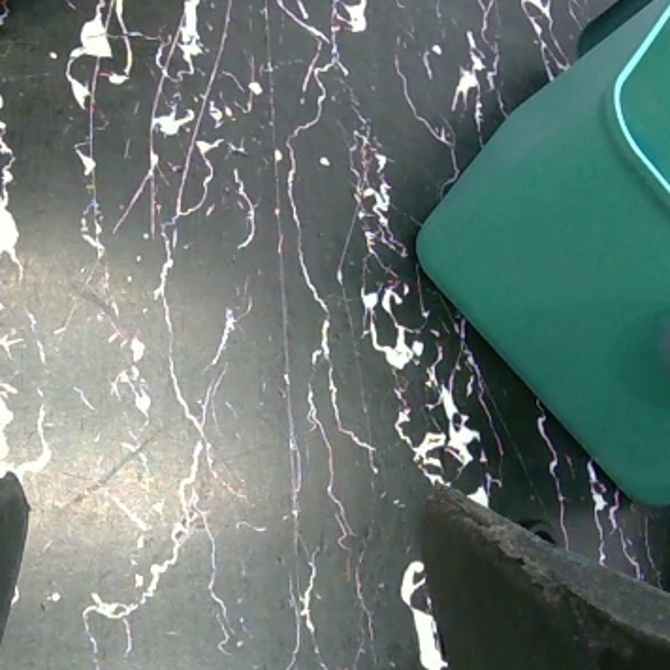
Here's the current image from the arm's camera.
Tell me whether the medicine kit @ <580, 273> is left or right of the end effector.

right

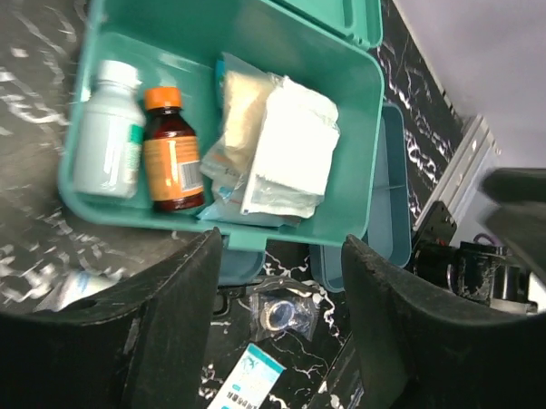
Tell me whether the medicine kit is left or right of the end effector.

right

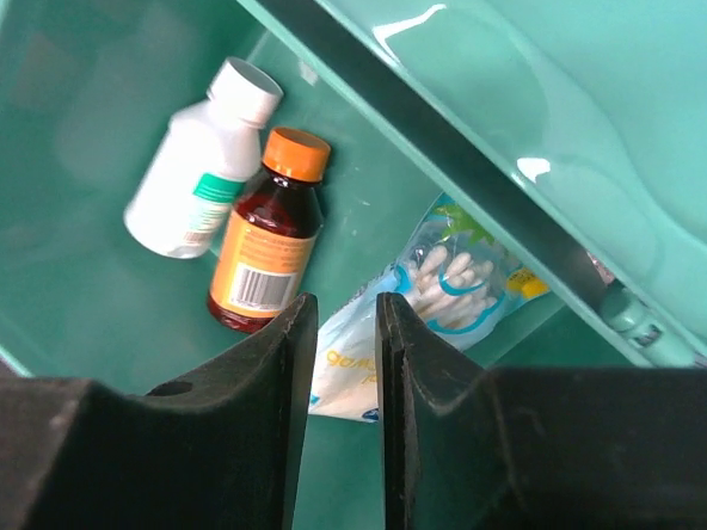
Tell me whether the white bottle is left or right of the end effector.

left

